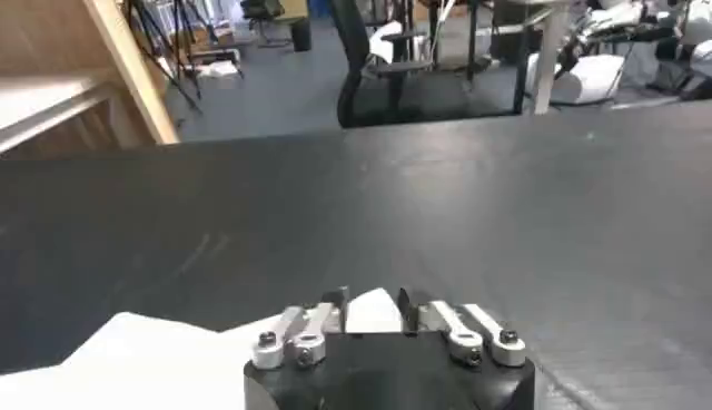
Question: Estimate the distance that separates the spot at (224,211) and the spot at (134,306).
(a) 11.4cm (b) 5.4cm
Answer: (a)

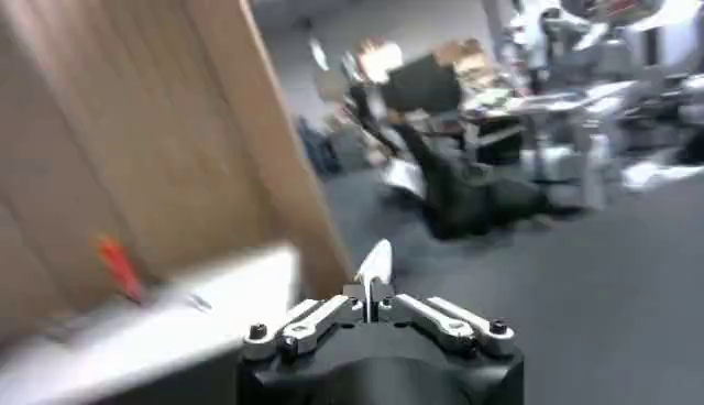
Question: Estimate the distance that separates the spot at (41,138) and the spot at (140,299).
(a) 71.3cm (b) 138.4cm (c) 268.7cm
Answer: (a)

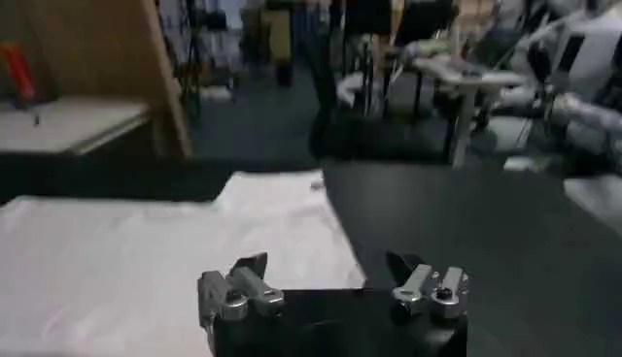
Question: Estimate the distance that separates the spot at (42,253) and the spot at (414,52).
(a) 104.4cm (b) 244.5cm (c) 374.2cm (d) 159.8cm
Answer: (b)

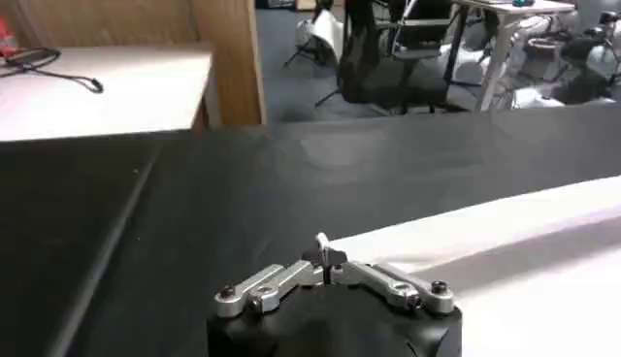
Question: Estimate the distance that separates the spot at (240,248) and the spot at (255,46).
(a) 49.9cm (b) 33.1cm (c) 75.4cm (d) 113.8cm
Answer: (c)

